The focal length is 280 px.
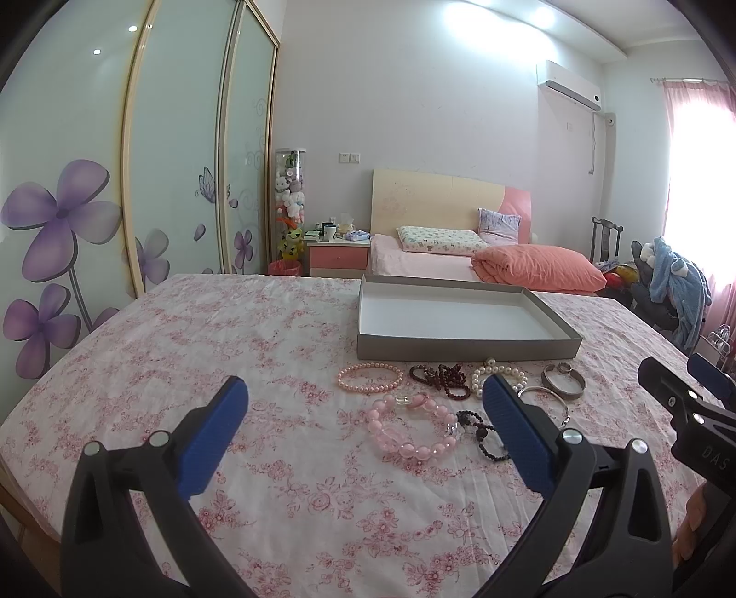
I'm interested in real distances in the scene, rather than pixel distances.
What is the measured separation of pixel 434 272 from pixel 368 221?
3.199 ft

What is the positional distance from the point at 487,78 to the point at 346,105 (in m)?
1.329

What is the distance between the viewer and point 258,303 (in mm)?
451

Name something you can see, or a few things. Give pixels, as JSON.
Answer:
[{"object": "chunky pink bead bracelet", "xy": [411, 429]}, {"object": "black bead strand", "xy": [483, 433]}]

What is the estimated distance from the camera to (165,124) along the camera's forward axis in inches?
30.23

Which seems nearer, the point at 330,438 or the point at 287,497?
the point at 287,497

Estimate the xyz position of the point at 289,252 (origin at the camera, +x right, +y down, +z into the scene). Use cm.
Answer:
(-62.4, -38.1, 218.8)

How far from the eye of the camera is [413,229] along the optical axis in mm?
2120

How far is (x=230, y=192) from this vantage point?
1.497 m

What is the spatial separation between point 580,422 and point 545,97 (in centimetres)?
308.0

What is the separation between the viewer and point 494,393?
0.098 metres

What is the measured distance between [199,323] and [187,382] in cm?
14.3

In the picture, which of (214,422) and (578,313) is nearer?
(214,422)

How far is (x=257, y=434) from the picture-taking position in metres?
0.213

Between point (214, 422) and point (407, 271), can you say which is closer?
point (214, 422)

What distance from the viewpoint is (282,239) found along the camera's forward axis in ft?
7.072

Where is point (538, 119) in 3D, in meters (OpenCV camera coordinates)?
(1.649, -1.737, 1.931)

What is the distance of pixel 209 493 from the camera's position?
150 mm
